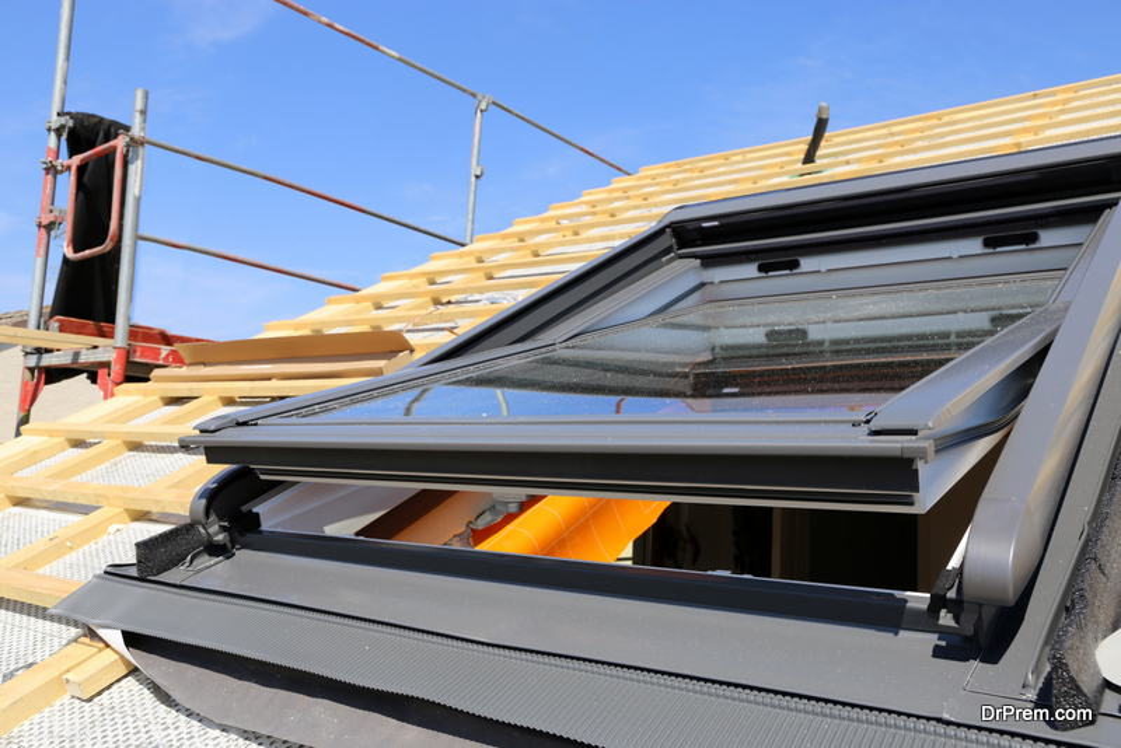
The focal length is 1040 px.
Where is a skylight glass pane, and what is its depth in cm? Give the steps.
Pixel: (733, 359)
Opposite edges: (307, 415), (1047, 297)
Size in pixels = √((1047 - 307)² + (415 - 297)²) = 749 px
Physical size ≈ 95.3 cm
Distance from the camera = focal length × physical size / size in pixels = 1040 × 95.3 / 749 = 132.3 cm
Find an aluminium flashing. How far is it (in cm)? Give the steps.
Pixel: (568, 618)
Opposite edges: (63, 604), (974, 653)
Size in pixels = √((974 - 63)² + (653 - 604)²) = 912 px
Physical size ≈ 85.9 cm
Distance from the camera = focal length × physical size / size in pixels = 1040 × 85.9 / 912 = 98.0 cm
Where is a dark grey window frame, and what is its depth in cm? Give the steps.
Pixel: (667, 444)
Opposite edges: (212, 458), (1011, 416)
Size in pixels = √((1011 - 212)² + (458 - 416)²) = 800 px
Physical size ≈ 72.9 cm
Distance from the camera = focal length × physical size / size in pixels = 1040 × 72.9 / 800 = 94.8 cm
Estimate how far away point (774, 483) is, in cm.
88.6
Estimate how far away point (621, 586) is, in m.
1.004
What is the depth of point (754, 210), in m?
1.739
